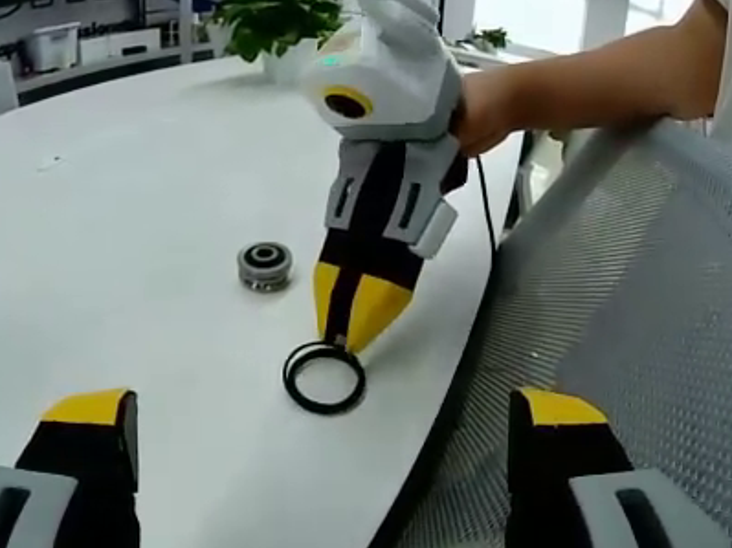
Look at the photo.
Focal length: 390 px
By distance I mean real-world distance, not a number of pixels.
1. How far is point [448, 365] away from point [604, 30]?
5.636 metres.
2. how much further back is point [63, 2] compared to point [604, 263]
1.226 metres.
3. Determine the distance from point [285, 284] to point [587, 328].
0.212 metres.
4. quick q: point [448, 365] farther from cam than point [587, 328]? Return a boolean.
True
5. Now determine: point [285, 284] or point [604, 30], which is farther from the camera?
Point [604, 30].
